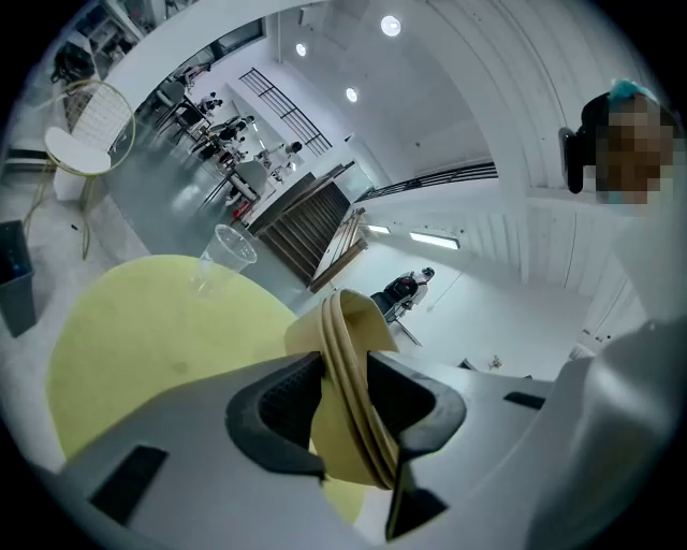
Q1. What's the camera's distance to the spot at pixel x=262, y=320?
(A) 0.17 metres
(B) 0.08 metres
(C) 0.37 metres
A1. (C) 0.37 metres

Q2. Is the spot at pixel x=480, y=187 or is the spot at pixel x=407, y=250 the farther one from the camera?
(A) the spot at pixel x=480, y=187
(B) the spot at pixel x=407, y=250
A2. (B) the spot at pixel x=407, y=250

Q3. Which is farther from the spot the photo was taken from, the spot at pixel x=471, y=240 or the spot at pixel x=215, y=361?
(A) the spot at pixel x=215, y=361
(B) the spot at pixel x=471, y=240
A3. (B) the spot at pixel x=471, y=240

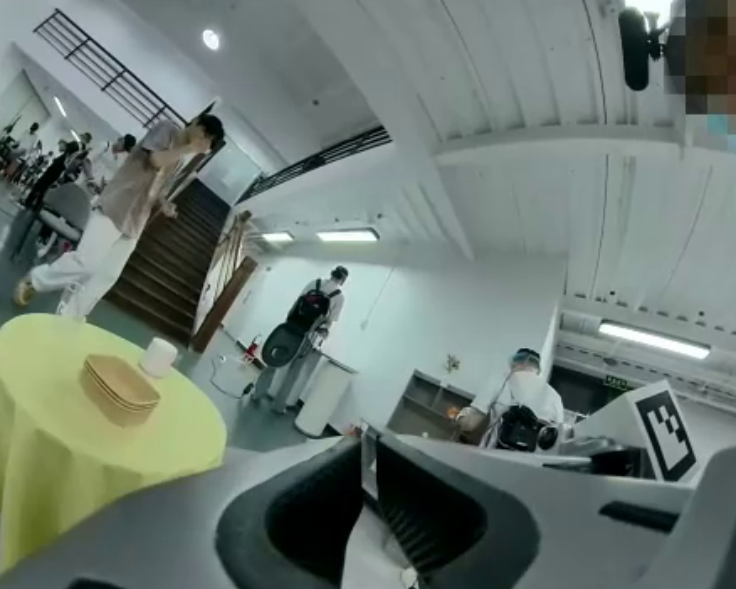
Q4. What's the camera's distance to the spot at pixel x=580, y=157?
(A) 2.40 metres
(B) 4.70 metres
(C) 9.21 metres
(D) 1.22 metres
A4. (D) 1.22 metres

Q5. Is the spot at pixel x=251, y=185 or is the spot at pixel x=531, y=297 the farther one from the camera?
(A) the spot at pixel x=531, y=297
(B) the spot at pixel x=251, y=185
A5. (B) the spot at pixel x=251, y=185

Q6. Which is farther from the spot the photo was taken from, the spot at pixel x=479, y=165 or the spot at pixel x=259, y=184?
(A) the spot at pixel x=479, y=165
(B) the spot at pixel x=259, y=184
A6. (B) the spot at pixel x=259, y=184

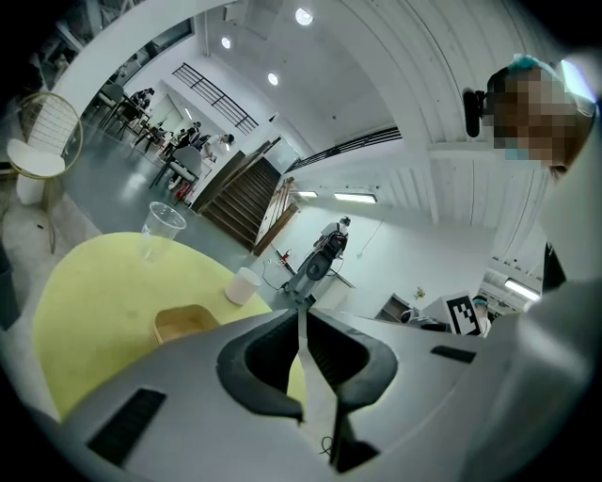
Q7. What's the camera's distance to the spot at pixel x=277, y=117?
(A) 5.65 metres
(B) 11.78 metres
(C) 24.58 metres
A7. (A) 5.65 metres

Q8. Is the spot at pixel x=286, y=190 or is the spot at pixel x=283, y=300 the farther one from the camera?
(A) the spot at pixel x=286, y=190
(B) the spot at pixel x=283, y=300
A8. (A) the spot at pixel x=286, y=190

Q9. Which is farther from the spot the photo was taken from, the spot at pixel x=178, y=161 or the spot at pixel x=390, y=137?
(A) the spot at pixel x=178, y=161
(B) the spot at pixel x=390, y=137
A9. (B) the spot at pixel x=390, y=137

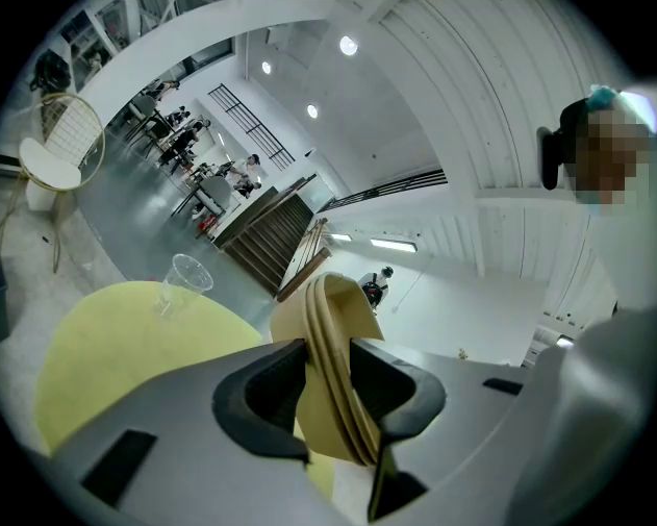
Q10. What's the camera's distance to the spot at pixel x=350, y=130?
(A) 12.12 metres
(B) 19.20 metres
(C) 7.65 metres
(D) 4.83 metres
A10. (D) 4.83 metres

Q11. Is the spot at pixel x=374, y=200 or is the spot at pixel x=219, y=285 the farther one from the camera?
(A) the spot at pixel x=219, y=285
(B) the spot at pixel x=374, y=200
A11. (B) the spot at pixel x=374, y=200

Q12. Which is farther from the spot the photo was taken from, the spot at pixel x=239, y=129 or the spot at pixel x=385, y=255?
(A) the spot at pixel x=239, y=129
(B) the spot at pixel x=385, y=255
A12. (A) the spot at pixel x=239, y=129

